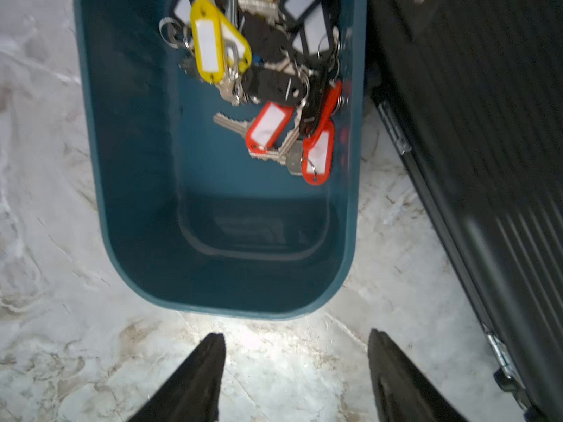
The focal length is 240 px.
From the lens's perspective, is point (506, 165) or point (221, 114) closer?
point (506, 165)

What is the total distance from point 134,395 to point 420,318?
1.013 ft

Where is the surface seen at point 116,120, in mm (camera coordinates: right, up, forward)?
(-110, 57, 168)

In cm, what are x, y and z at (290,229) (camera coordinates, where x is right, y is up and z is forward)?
(0.9, -1.4, 20.5)

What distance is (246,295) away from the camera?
0.548ft

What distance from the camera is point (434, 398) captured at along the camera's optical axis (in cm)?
5.9

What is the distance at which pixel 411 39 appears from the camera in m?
0.11

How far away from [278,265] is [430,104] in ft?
0.49

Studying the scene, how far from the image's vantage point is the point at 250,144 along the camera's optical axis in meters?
0.20

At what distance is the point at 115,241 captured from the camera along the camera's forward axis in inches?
6.63

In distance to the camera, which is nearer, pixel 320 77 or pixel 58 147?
pixel 320 77

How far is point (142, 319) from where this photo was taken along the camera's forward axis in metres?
0.26

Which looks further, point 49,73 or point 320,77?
point 49,73

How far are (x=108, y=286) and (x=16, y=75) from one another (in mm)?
210

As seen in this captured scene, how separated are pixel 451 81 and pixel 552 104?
4.6 centimetres

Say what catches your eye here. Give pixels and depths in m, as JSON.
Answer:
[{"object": "black case", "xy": [512, 145], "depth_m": 0.107}, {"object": "keys", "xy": [276, 90], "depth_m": 0.183}, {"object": "red tag", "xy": [268, 125], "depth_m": 0.191}, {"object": "yellow tag", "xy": [208, 41], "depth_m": 0.179}]

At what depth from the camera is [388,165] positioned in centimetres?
17.9

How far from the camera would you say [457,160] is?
0.12 metres
